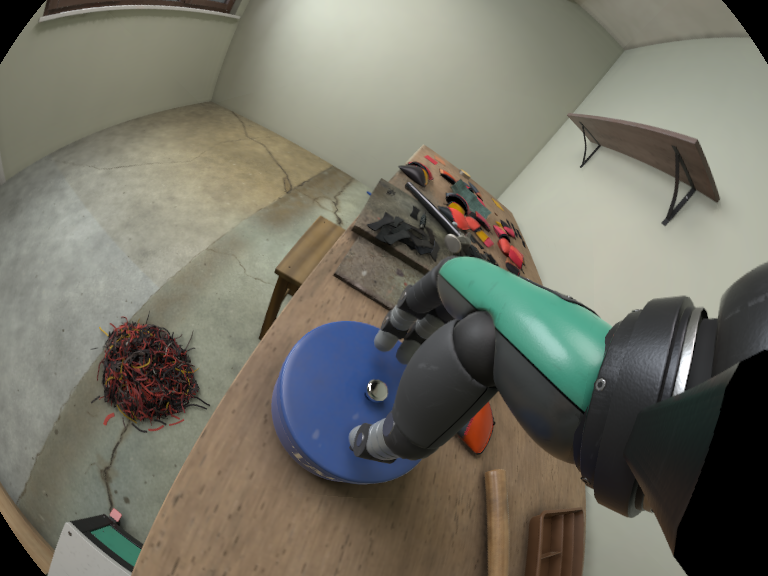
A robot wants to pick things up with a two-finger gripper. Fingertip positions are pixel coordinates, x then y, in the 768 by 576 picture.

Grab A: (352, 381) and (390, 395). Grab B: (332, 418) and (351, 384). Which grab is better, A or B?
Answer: A

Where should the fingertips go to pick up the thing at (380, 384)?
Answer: [[357, 374], [384, 413]]

